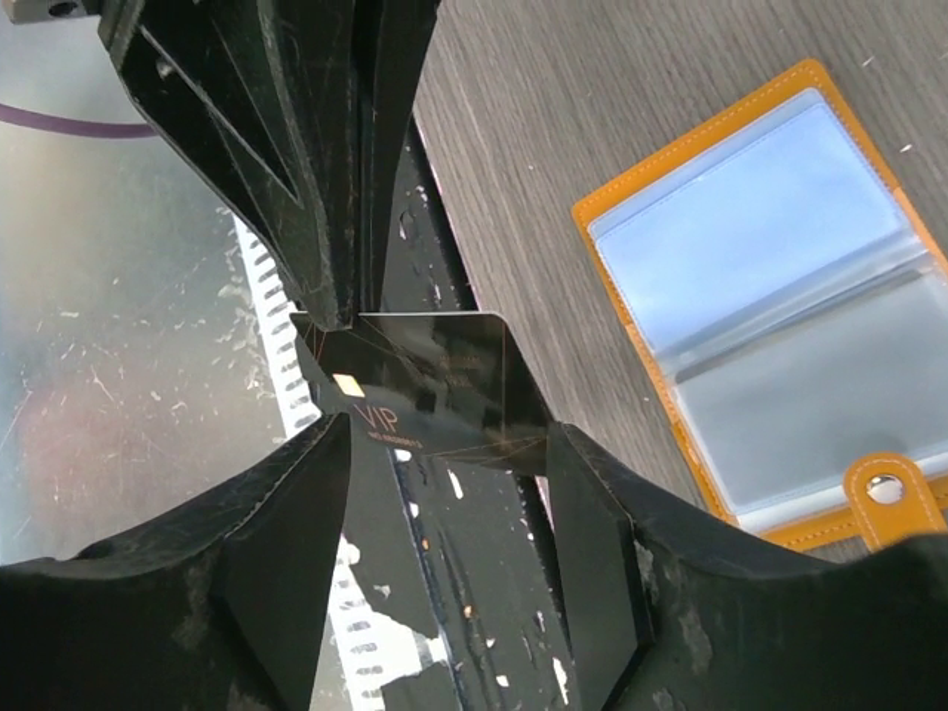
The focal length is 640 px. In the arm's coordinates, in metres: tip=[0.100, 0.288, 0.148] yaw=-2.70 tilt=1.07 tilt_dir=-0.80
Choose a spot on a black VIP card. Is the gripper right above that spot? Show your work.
Black VIP card: at (427, 378)
Going straight down, the gripper lands at: (480, 429)
Offset right in the image ≈ -0.012 m
Offset up in the image ≈ 0.012 m
Image right, in the arm's axes = (cos(yaw), sin(yaw)) = (cos(-2.70), sin(-2.70)) = (-0.904, -0.427)
Image up, in the arm's axes = (-sin(yaw), cos(yaw)) = (0.427, -0.904)
Move = offset right × image right + offset up × image up = -0.012 × (-0.904, -0.427) + 0.012 × (0.427, -0.904) = (0.016, -0.006) m
New position = tip + move = (0.100, 0.288) + (0.016, -0.006) = (0.116, 0.282) m
Length of the move = √(0.016² + (-0.006)²) = 0.017 m
Lined up (within 0.02 m)? 0.017 < 0.02, so yes
